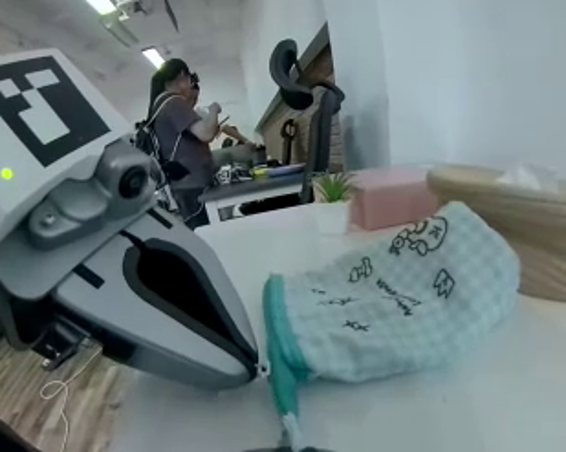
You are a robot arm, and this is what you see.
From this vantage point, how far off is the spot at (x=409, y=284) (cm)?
The spot at (x=409, y=284) sits about 18.4 cm away.
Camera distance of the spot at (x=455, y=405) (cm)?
10.5 cm from the camera.
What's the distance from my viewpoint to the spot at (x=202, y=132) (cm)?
Approximately 155.4 cm.
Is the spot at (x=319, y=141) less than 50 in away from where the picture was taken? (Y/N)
Y
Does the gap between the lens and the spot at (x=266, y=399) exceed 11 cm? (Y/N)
Y
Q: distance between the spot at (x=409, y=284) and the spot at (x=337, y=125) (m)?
Roughly 1.012 m in a straight line.
